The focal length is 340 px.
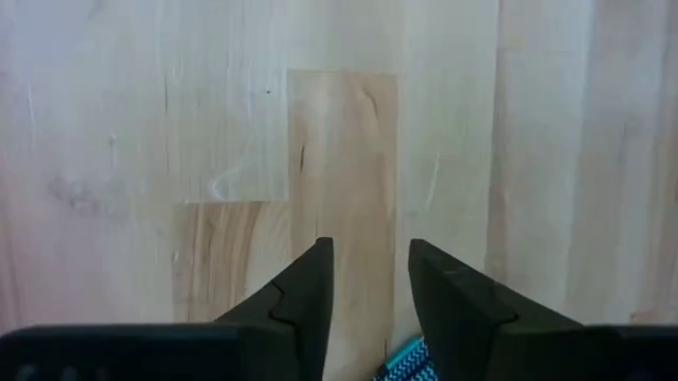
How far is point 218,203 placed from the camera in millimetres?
127

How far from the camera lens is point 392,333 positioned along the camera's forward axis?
151mm

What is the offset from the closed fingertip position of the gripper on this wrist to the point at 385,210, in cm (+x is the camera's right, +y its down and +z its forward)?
(0.8, -1.2, 3.3)

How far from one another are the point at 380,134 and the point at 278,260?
65mm

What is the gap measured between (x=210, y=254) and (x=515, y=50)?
15.2 centimetres

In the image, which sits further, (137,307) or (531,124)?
(531,124)

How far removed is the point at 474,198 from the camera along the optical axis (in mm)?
152

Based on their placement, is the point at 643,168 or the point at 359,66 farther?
the point at 643,168

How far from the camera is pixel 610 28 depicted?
0.158 meters

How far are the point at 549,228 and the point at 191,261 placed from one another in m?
0.161

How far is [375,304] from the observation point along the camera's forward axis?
147mm

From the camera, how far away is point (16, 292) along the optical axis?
115mm

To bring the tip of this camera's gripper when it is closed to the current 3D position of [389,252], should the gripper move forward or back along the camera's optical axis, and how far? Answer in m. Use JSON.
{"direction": "forward", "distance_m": 0.036}

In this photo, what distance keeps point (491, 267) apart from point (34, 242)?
7.06 inches

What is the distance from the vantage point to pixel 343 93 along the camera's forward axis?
13.2cm

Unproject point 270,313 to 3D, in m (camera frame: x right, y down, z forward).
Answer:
(-0.013, 0.021, 0.061)

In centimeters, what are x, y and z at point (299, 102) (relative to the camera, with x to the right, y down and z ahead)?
(-1.6, -3.4, 12.9)

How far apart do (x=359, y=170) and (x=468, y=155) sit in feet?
0.163

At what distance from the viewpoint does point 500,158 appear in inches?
6.01

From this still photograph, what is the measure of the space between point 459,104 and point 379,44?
0.137 feet

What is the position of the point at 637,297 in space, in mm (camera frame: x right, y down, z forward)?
(161, 57, 185)

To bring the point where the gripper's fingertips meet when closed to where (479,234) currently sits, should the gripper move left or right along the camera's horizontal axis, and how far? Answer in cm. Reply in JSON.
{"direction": "right", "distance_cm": 5.2}

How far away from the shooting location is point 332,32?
0.128 metres

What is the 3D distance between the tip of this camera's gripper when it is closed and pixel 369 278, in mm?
39

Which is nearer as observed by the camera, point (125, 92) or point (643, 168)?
point (125, 92)
